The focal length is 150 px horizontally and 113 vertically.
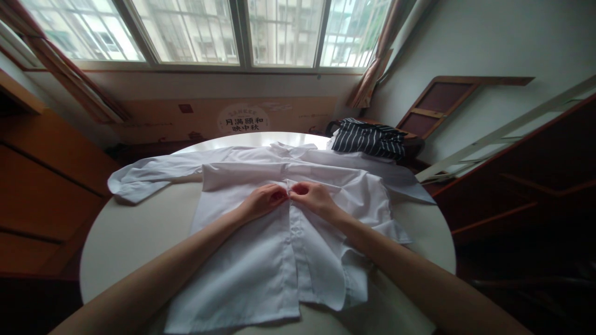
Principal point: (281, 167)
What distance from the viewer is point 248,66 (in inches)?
49.59

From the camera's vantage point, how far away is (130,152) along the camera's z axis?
1.467 metres

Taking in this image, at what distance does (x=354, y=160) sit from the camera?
1.331ft

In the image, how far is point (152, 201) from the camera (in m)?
0.348

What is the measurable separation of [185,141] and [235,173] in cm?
149.2

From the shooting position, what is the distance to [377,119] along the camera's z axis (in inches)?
64.83

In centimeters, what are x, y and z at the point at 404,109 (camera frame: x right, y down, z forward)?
(117.2, -73.6, 139.8)

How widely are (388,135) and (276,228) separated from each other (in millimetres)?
466

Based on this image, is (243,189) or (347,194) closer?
(347,194)

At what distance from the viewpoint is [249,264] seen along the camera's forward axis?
23.1 centimetres

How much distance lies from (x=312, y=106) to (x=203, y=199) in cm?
170.4

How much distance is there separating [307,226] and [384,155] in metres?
0.317

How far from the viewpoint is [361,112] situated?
1821 mm

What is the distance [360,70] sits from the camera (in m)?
1.423

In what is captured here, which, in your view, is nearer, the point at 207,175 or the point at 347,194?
the point at 347,194

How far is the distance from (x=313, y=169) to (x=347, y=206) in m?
0.133

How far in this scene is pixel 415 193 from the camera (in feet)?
1.201

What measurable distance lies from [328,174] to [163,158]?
530 mm

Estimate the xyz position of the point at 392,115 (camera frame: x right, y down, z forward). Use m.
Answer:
(1.128, -0.699, 1.495)

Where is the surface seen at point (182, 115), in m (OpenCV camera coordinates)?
(-0.895, -0.637, 1.349)
